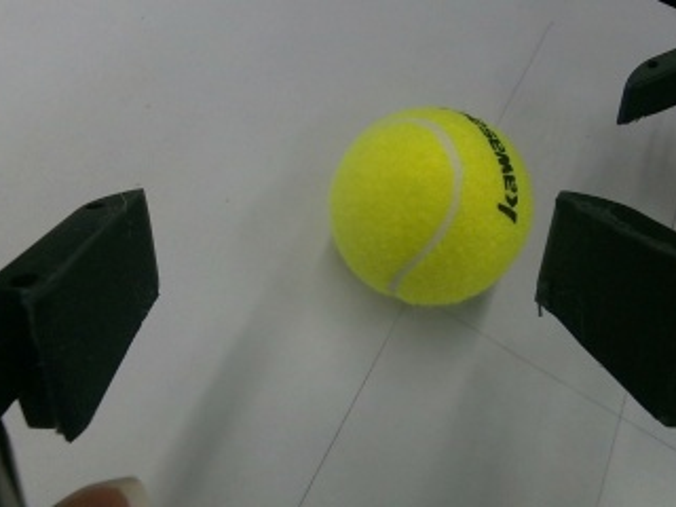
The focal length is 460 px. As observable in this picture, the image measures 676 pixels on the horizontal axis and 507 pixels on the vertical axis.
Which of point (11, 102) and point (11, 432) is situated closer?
point (11, 432)

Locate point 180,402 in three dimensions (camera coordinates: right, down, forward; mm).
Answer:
(-54, 51, 155)

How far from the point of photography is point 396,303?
18.4 centimetres

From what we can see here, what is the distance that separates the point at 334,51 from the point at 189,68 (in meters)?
0.073

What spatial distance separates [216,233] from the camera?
182 millimetres

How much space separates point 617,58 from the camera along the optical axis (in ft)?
0.869

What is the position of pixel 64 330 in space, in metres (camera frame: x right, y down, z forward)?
(-0.041, 0.011, 0.066)

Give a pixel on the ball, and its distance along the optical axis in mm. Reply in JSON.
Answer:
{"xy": [432, 203], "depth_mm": 132}

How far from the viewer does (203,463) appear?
0.487 feet

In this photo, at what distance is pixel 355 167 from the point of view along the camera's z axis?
5.73 inches

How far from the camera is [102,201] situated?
3.42 inches

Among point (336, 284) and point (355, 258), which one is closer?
point (355, 258)

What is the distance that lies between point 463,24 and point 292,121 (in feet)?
0.396

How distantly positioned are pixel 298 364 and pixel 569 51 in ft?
0.756

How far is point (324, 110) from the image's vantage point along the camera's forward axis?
0.216 metres

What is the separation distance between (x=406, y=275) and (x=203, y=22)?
0.173 meters

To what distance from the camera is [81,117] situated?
192 mm

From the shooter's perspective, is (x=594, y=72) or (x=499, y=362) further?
(x=594, y=72)
